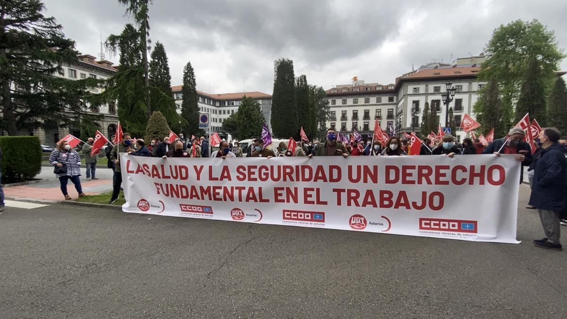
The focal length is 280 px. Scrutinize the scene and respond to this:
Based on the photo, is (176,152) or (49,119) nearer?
(176,152)

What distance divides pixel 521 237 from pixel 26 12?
30.3m

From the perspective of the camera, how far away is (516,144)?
19.5 ft

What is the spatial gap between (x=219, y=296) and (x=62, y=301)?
5.26 ft

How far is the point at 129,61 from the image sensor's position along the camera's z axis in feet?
64.3

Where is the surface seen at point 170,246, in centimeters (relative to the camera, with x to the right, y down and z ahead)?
(-178, 138, 445)

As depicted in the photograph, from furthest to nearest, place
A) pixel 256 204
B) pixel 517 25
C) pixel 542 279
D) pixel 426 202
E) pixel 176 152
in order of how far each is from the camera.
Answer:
pixel 517 25, pixel 176 152, pixel 256 204, pixel 426 202, pixel 542 279

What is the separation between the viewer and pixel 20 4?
20406 millimetres

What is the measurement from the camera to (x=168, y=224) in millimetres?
5684

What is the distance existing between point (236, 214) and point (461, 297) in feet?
13.0

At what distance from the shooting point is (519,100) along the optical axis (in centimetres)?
2598

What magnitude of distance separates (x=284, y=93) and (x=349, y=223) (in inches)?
2037

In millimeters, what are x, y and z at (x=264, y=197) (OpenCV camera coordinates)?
(-365, 748, 5516)

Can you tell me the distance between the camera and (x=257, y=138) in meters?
8.29

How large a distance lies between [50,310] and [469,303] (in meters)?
4.14

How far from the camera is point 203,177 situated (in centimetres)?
592

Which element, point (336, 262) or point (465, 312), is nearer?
point (465, 312)

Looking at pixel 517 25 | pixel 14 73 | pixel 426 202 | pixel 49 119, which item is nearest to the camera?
pixel 426 202

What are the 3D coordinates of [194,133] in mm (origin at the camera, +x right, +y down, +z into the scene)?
(-22832, -6819, 72688)

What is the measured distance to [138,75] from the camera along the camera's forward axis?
19172 mm

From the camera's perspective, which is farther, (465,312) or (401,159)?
(401,159)

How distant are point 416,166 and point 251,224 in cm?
322

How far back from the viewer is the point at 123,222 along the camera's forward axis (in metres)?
5.86
